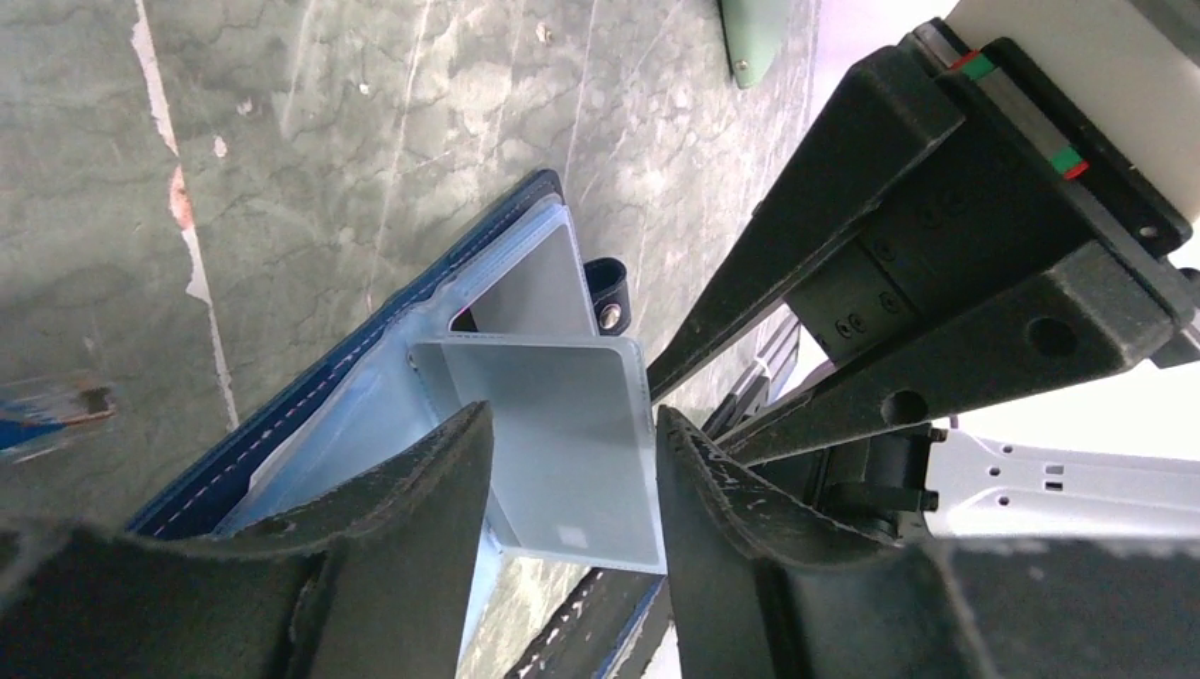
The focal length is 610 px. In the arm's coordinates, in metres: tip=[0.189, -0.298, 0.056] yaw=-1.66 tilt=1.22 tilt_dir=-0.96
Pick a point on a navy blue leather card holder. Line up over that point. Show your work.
Navy blue leather card holder: pixel (304, 439)
Where the gripper would land: (573, 414)
Error right in the picture ≈ -0.041 m
Error up in the picture ≈ 0.000 m
Picture right, in the arm's axes = (cos(yaw), sin(yaw)) = (cos(-1.66), sin(-1.66)) = (-0.089, -0.996)
Picture up, in the arm's axes = (-sin(yaw), cos(yaw)) = (0.996, -0.089)
Move = error right × picture right + error up × picture up = -0.041 × (-0.089, -0.996) + 0.000 × (0.996, -0.089) = (0.004, 0.041) m
Goal = tip + move = (0.189, -0.298) + (0.004, 0.041) = (0.193, -0.257) m
Length of the move = √(0.004² + 0.041²) = 0.041 m
Lined up before moving (within 0.02 m)? 0.041 ≥ 0.02, so no
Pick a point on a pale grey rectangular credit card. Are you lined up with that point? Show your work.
Pale grey rectangular credit card: pixel (552, 391)
Where the gripper would land: (573, 414)
Error right in the picture ≈ -0.002 m
Error up in the picture ≈ 0.006 m
Picture right, in the arm's axes = (cos(yaw), sin(yaw)) = (cos(-1.66), sin(-1.66)) = (-0.089, -0.996)
Picture up, in the arm's axes = (-sin(yaw), cos(yaw)) = (0.996, -0.089)
Move = error right × picture right + error up × picture up = -0.002 × (-0.089, -0.996) + 0.006 × (0.996, -0.089) = (0.006, 0.001) m
Goal = tip + move = (0.189, -0.298) + (0.006, 0.001) = (0.195, -0.297) m
Length of the move = √(0.006² + 0.001²) = 0.006 m
Lined up (within 0.02 m)? 0.006 < 0.02, so yes
